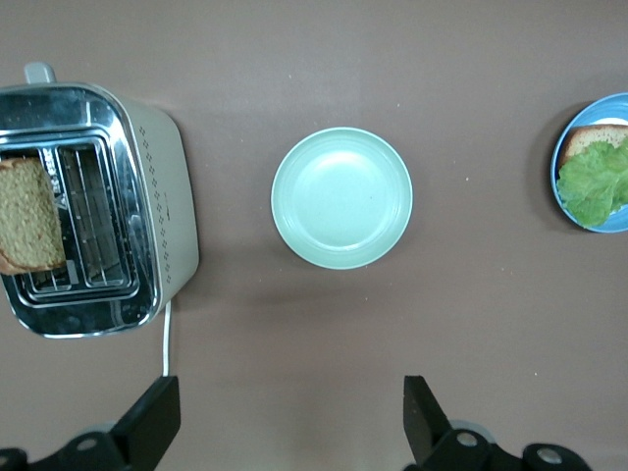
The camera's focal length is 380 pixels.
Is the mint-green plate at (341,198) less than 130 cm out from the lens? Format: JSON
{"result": true}
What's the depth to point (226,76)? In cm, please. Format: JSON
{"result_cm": 51.3}
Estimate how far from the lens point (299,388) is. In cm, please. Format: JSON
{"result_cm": 61.1}
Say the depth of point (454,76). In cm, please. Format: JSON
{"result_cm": 52.7}
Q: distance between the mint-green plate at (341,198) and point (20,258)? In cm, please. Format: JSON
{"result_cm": 37.6}
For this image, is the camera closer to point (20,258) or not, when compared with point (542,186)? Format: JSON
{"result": true}
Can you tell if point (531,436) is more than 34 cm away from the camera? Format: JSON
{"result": true}
